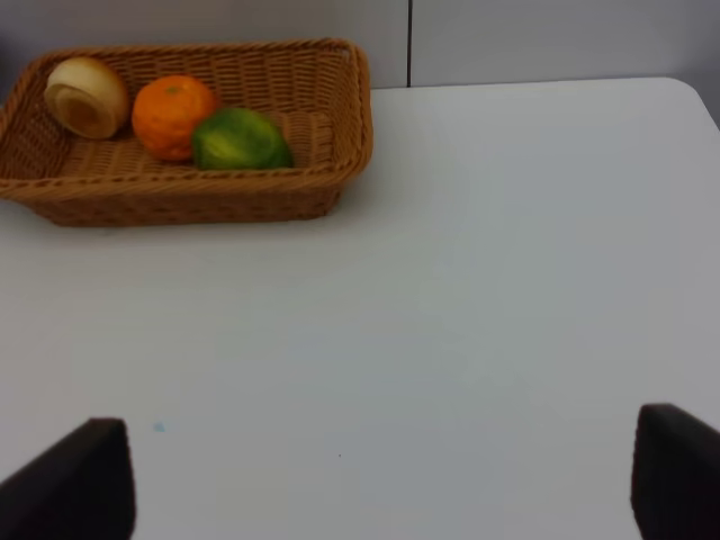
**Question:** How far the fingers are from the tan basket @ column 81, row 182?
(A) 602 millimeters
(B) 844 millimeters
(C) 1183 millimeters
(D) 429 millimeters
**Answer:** (D)

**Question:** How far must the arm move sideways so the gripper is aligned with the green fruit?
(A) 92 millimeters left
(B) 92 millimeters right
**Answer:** (A)

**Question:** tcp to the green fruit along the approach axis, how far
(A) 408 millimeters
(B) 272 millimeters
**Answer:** (A)

